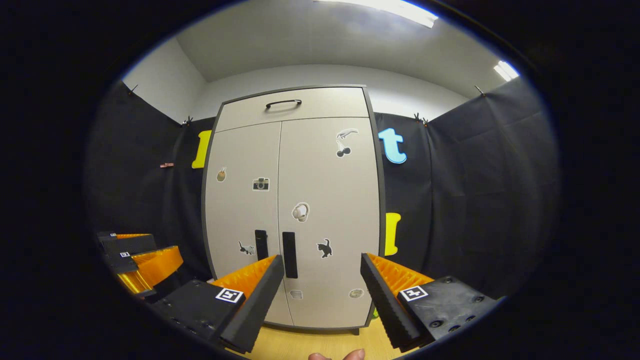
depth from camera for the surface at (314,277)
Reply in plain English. The camera is 35.1 cm from the surface at (314,277).
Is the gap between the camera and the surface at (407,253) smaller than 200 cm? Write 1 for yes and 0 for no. 1
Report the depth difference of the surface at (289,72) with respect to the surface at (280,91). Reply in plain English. About 94.2 cm further away.
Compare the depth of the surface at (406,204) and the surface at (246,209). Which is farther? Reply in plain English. The surface at (406,204) is further away.
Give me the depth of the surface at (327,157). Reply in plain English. That's 40.5 cm.
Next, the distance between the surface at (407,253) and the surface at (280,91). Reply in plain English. Close to 133.2 cm.
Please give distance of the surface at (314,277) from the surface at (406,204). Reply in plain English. ~91.2 cm
